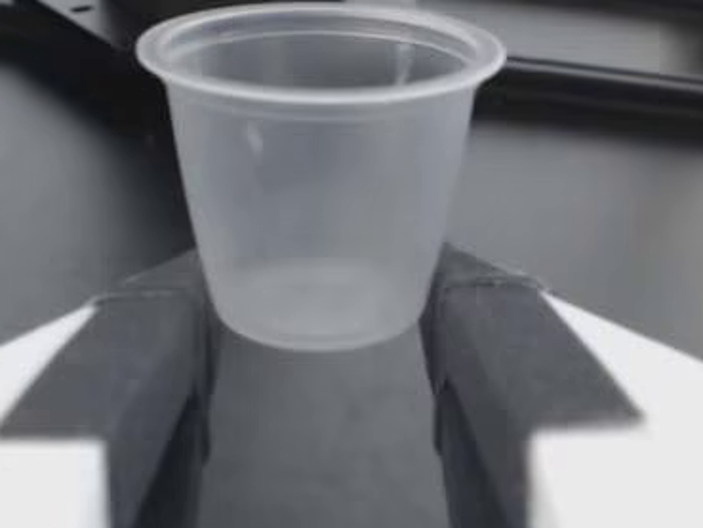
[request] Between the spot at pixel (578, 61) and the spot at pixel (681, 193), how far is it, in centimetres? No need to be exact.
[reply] 13 centimetres
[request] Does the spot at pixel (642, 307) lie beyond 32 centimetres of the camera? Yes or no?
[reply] yes
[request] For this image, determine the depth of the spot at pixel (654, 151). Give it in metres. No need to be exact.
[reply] 0.57 metres
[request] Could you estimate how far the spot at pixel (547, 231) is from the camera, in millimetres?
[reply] 499 millimetres
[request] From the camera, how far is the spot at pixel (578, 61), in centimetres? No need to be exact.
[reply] 64 centimetres
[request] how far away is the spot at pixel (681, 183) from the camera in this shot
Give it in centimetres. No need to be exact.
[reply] 55 centimetres
